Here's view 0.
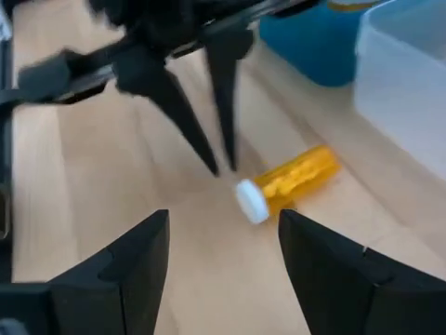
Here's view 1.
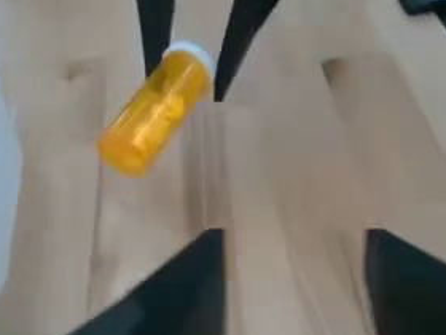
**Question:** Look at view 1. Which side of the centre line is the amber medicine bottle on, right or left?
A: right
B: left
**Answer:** B

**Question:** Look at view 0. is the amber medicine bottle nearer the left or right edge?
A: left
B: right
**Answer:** B

